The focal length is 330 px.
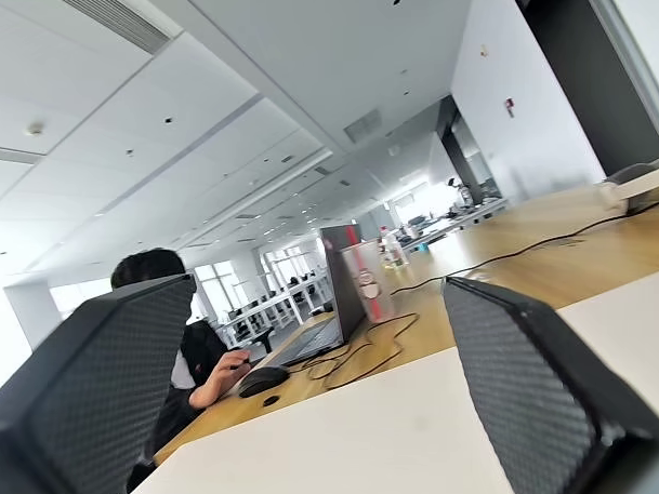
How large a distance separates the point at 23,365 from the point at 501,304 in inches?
3.51

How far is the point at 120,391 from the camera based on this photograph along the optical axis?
64mm

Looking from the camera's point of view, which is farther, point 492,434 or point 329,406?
point 329,406

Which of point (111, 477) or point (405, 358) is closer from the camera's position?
point (111, 477)

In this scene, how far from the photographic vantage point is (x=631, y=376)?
0.22 meters

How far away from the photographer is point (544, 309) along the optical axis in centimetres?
6.4

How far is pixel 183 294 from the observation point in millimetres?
89

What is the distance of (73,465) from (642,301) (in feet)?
1.37

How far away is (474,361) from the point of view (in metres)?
0.08

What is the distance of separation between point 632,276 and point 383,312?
41.5 centimetres

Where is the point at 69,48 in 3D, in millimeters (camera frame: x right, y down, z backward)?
(-1492, -1142, -1919)

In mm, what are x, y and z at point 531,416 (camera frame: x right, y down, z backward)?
(37, 31, -59)

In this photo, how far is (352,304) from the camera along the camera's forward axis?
0.69 metres

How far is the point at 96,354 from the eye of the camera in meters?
0.06

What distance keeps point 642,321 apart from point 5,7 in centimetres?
254.8

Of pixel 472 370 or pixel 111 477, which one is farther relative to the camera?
pixel 472 370

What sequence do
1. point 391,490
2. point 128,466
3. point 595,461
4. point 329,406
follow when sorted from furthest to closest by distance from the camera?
1. point 329,406
2. point 391,490
3. point 128,466
4. point 595,461

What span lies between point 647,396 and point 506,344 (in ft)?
0.72

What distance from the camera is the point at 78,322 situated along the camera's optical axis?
63 mm

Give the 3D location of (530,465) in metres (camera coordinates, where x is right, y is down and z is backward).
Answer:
(0.037, 0.040, -0.058)

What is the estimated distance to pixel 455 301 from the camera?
0.295ft

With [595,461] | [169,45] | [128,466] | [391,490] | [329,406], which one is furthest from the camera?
[169,45]

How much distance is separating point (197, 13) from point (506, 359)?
8.242ft
